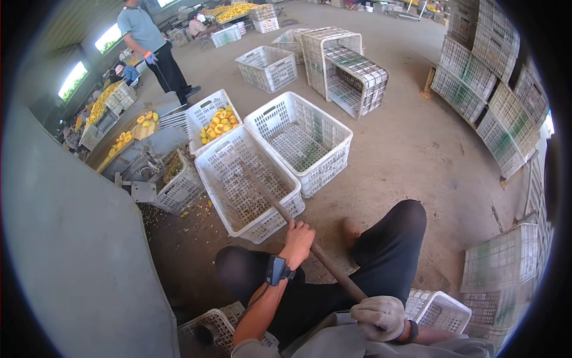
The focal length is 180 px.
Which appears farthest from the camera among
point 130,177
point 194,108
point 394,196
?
point 194,108

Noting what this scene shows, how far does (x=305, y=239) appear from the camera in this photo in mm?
449

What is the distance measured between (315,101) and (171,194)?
4.143ft

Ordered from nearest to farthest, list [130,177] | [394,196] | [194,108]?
1. [130,177]
2. [394,196]
3. [194,108]

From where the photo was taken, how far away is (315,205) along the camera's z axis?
972mm

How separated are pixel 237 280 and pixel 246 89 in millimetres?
1855

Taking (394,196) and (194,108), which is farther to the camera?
(194,108)

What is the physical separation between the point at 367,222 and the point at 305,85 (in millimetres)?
1216

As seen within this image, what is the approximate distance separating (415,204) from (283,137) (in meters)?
0.952

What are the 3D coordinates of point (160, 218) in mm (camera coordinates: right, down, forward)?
(-884, 282, 1129)

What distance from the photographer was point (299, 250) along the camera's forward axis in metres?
0.428

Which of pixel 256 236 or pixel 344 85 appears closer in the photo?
pixel 256 236

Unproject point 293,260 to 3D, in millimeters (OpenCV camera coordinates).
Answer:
(33, 192, 410)

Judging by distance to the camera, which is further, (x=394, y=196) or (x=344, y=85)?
(x=344, y=85)

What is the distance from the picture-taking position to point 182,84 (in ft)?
5.334

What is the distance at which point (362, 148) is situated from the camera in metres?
1.059

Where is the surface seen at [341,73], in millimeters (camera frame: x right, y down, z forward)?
(536, -927, 1331)

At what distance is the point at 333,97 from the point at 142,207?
1790mm

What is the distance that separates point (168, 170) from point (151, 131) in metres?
0.481

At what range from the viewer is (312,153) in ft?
3.605

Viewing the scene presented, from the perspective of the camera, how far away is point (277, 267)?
37.0cm

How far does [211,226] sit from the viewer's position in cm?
102.4

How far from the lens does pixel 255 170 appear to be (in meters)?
1.135
